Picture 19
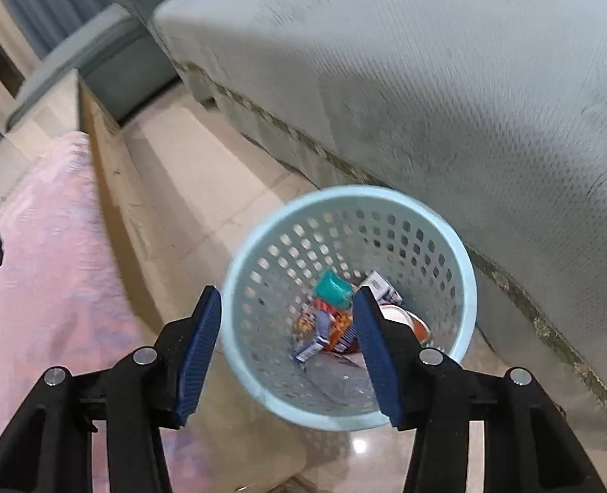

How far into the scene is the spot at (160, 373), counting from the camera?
7.5 cm
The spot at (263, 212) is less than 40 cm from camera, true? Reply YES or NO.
NO
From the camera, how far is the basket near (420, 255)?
39.1 cm
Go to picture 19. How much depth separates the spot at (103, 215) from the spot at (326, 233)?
13.4 cm
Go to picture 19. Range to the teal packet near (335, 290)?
47.0 cm
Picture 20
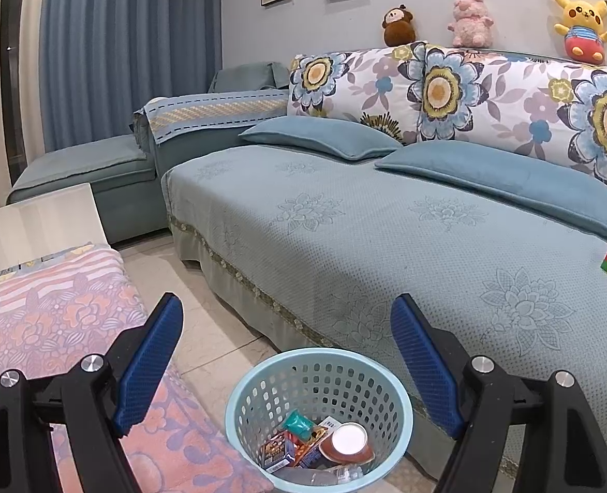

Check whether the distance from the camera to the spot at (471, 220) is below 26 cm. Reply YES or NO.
NO
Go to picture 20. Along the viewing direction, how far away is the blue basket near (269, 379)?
50.8 cm
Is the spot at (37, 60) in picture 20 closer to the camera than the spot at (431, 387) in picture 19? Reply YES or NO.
NO
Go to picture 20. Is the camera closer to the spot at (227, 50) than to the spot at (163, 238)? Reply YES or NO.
NO
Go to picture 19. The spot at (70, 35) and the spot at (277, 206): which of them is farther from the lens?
the spot at (70, 35)
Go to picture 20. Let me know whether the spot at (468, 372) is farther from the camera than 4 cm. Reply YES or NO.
YES
